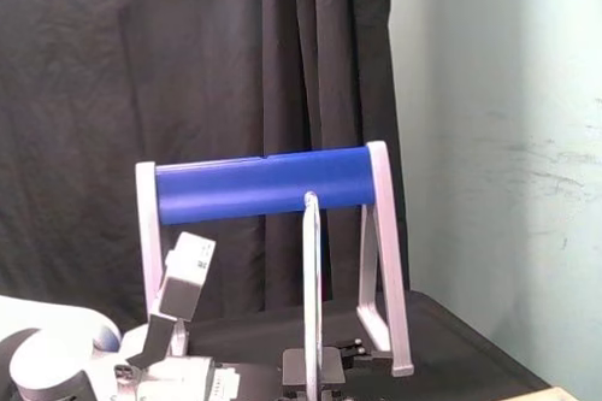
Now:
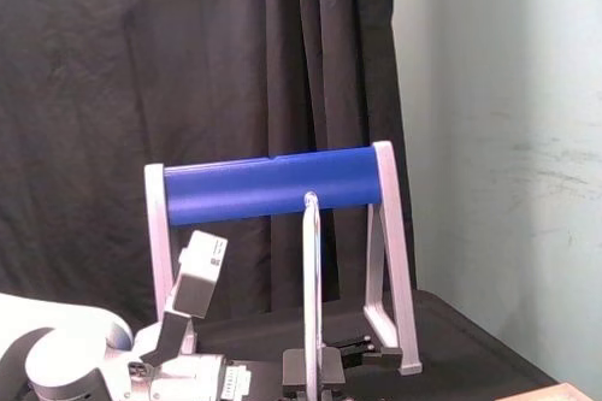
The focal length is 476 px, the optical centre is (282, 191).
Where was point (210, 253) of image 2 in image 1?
[197, 256]
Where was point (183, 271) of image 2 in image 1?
[169, 274]
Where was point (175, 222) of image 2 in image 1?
[166, 221]
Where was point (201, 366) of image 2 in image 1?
[189, 369]
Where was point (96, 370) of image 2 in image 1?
[82, 372]
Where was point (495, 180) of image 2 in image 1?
[490, 180]
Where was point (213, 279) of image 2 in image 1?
[200, 282]
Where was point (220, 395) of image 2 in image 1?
[208, 398]
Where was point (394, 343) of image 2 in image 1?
[386, 346]
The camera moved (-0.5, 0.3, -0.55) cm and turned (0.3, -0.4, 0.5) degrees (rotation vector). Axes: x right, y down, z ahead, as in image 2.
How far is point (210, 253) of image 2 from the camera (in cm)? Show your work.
In image 1: (197, 256)
Lens distortion: small
Without the rotation = (197, 256) rotated by (-0.3, 0.4, -0.5) degrees = (201, 259)
Shift in x = 201 - 210 = -9 px, too small to triangulate
Depth by eye ≈ 30.4 cm
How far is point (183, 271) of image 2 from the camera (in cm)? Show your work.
In image 1: (169, 274)
Lens distortion: small
Without the rotation = (169, 274) rotated by (-0.3, 0.4, -0.5) degrees = (173, 277)
Shift in x = 173 - 183 = -10 px
Pixels from centre = 173 - 282 = -109 px
Depth = (focal length · move right - pixels from centre · move ahead) / shift = (476 · (-0.5) - (-109) · (-0.55)) / (-10) = (-238 - 59.95) / (-10) = -297.95 / (-10) = 29.8 cm
